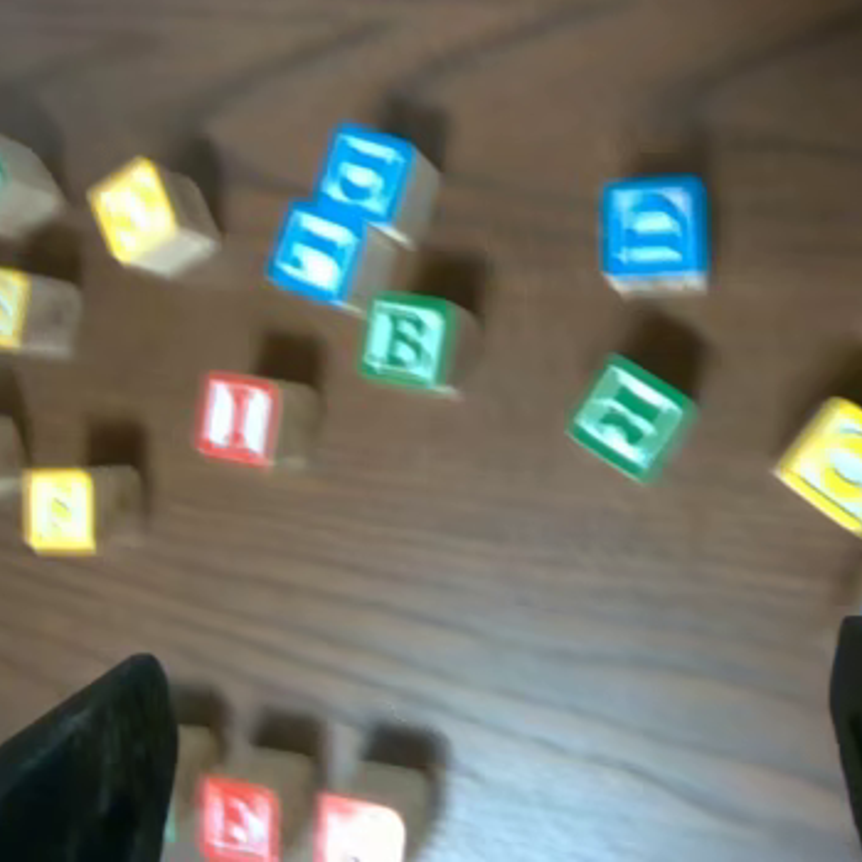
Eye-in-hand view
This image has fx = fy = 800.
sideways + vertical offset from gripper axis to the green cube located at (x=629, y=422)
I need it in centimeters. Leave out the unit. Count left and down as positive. [-4.6, 3.5]
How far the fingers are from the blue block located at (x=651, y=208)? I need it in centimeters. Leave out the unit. 19.2
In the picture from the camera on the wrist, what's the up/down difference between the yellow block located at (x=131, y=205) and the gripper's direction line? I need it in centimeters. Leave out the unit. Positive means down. -1.8
